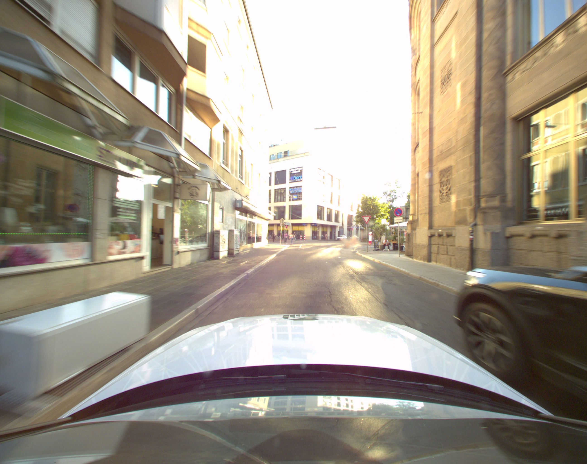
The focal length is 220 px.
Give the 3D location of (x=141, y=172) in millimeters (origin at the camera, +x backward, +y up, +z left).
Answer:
(-6258, 1636, 4447)

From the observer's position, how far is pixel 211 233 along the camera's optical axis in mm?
11316

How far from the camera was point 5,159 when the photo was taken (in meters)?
3.58

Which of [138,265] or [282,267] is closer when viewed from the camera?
[138,265]

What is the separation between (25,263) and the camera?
3.85m

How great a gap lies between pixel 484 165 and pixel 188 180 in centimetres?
1143

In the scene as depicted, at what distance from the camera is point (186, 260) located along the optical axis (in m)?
8.99

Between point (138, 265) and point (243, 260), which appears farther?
point (243, 260)

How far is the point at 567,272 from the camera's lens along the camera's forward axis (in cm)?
169

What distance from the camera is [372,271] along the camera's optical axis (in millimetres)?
8728

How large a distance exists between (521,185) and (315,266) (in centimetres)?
794

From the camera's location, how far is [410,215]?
46.4 ft

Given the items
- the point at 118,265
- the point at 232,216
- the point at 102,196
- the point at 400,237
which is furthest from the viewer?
the point at 400,237

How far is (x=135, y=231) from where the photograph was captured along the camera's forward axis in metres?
6.62

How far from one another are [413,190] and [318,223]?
35594mm

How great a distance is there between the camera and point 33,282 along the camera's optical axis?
393 cm

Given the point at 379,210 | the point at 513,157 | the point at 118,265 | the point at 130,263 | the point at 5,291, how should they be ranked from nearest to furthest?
the point at 5,291
the point at 118,265
the point at 130,263
the point at 513,157
the point at 379,210

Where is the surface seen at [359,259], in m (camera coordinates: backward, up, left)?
(-13.33, -1.71, -3.76)

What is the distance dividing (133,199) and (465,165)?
11755 mm

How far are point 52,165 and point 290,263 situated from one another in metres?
8.71

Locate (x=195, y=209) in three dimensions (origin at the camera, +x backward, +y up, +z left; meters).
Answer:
(-11.17, 1.05, 5.18)

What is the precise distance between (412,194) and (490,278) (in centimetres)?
1452

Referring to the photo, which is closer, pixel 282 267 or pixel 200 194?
pixel 200 194
